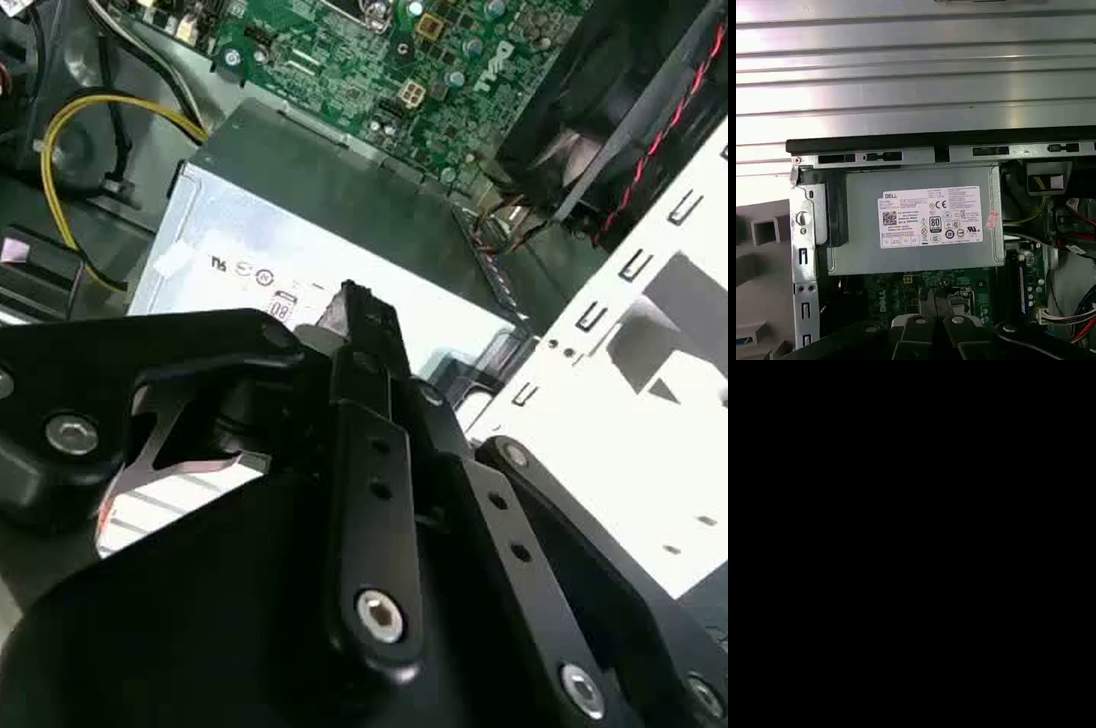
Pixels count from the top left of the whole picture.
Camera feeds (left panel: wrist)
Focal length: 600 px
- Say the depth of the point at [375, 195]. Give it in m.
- 0.288 m.
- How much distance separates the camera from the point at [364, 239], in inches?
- 8.8 in.
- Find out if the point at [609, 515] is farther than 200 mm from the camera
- Yes.
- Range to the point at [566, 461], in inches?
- 18.7 in.
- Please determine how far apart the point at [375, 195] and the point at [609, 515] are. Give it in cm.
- 36.0 cm.
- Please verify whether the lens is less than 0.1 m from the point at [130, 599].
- Yes.
